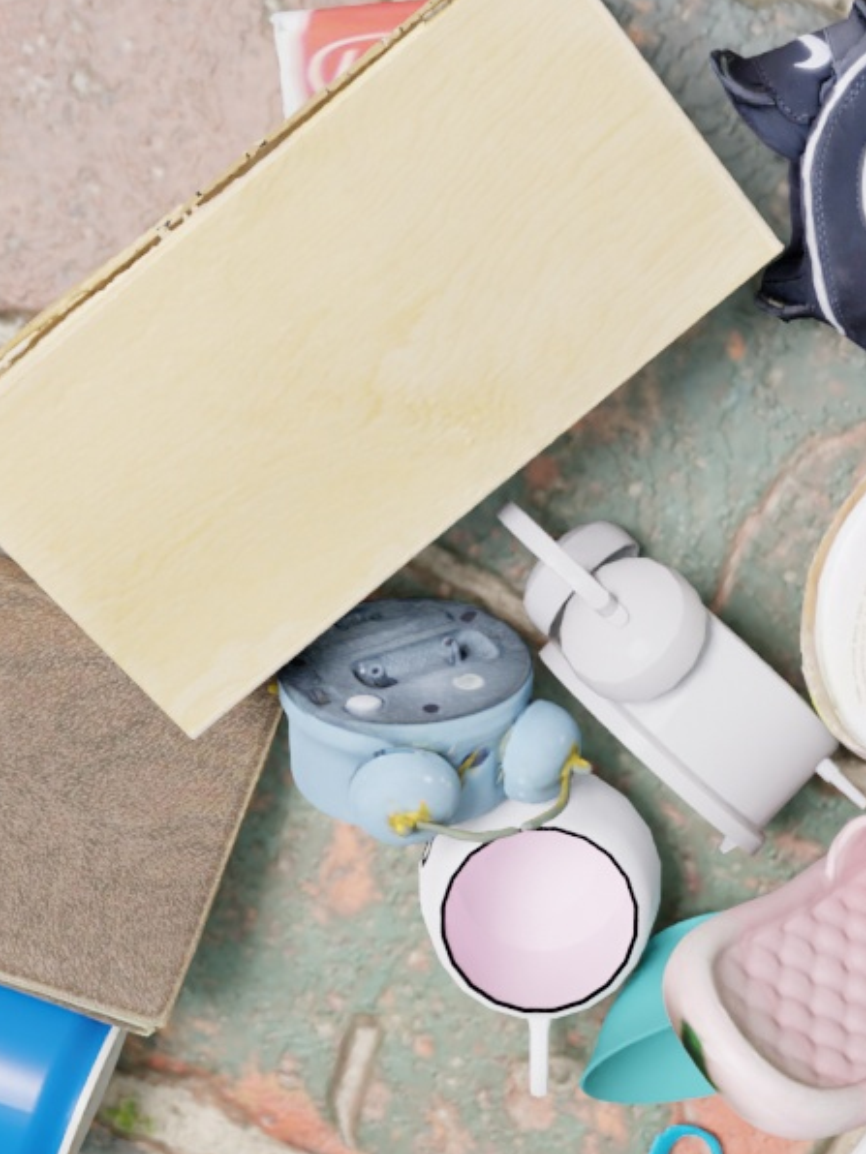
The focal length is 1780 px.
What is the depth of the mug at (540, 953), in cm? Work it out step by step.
Edges: (584, 769), (538, 1096)
True span: about 12.4 cm
Span in the image = sqrt((584 - 538)^2 + (1096 - 769)^2) = 330 px
Depth = focal length * true span / span in the image = 1780 * 12.4 / 330 = 66.9 cm
